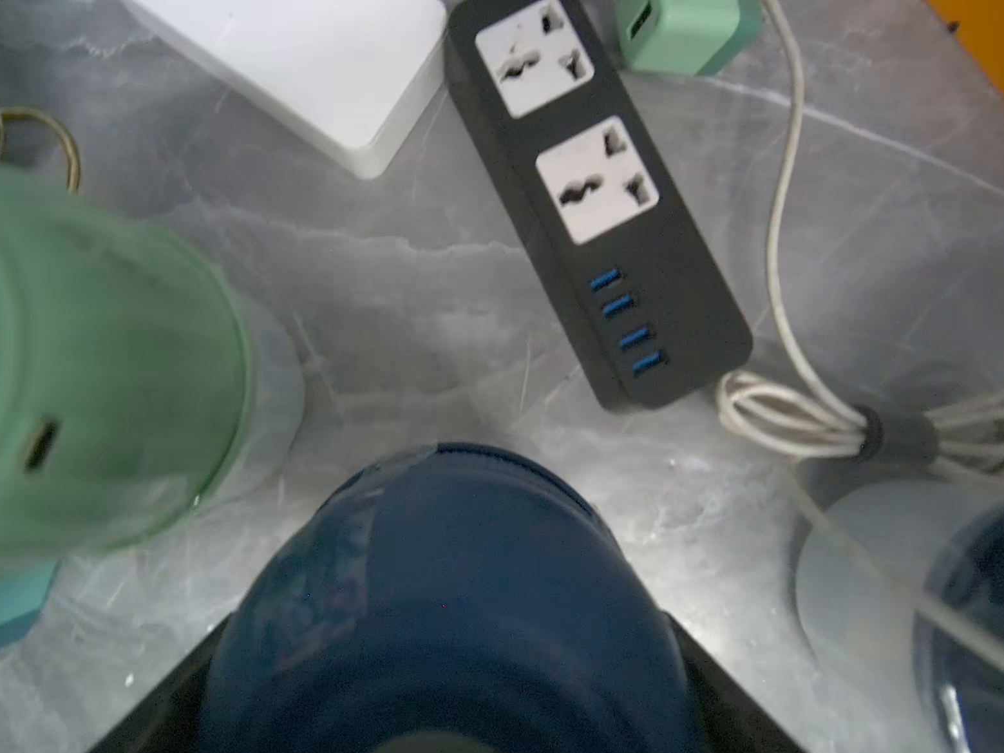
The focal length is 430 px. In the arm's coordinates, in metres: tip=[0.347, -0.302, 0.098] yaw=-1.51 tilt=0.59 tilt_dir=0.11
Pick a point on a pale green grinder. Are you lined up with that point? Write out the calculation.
Pale green grinder: at (28, 362)
Going straight down, the gripper lands at: (463, 547)
Error right in the image ≈ -0.076 m
Error up in the image ≈ 0.053 m
Image right, in the arm's axes = (cos(yaw), sin(yaw)) = (cos(-1.51), sin(-1.51)) = (0.061, -0.998)
Image up, in the arm's axes = (-sin(yaw), cos(yaw)) = (0.998, 0.061)
Move = error right * image right + error up * image up = -0.076 * (0.061, -0.998) + 0.053 * (0.998, 0.061) = (0.048, 0.079) m
Target = tip + move = (0.347, -0.302) + (0.048, 0.079) = (0.395, -0.223) m
Length of the move = sqrt(0.048^2 + 0.079^2) = 0.092 m
Lined up (within 0.02 m)? 0.092 >= 0.02, so no
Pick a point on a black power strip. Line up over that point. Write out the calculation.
Black power strip: at (596, 201)
Going straight down, the gripper lands at: (463, 547)
Error right in the image ≈ 0.048 m
Error up in the image ≈ 0.119 m
Image right, in the arm's axes = (cos(yaw), sin(yaw)) = (cos(-1.51), sin(-1.51)) = (0.061, -0.998)
Image up, in the arm's axes = (-sin(yaw), cos(yaw)) = (0.998, 0.061)
Move = error right * image right + error up * image up = 0.048 * (0.061, -0.998) + 0.119 * (0.998, 0.061) = (0.122, -0.041) m
Target = tip + move = (0.347, -0.302) + (0.122, -0.041) = (0.469, -0.343) m
Length of the move = sqrt(0.122^2 + (-0.041)^2) = 0.129 m
Lined up before moving (within 0.02 m)? 0.129 >= 0.02, so no
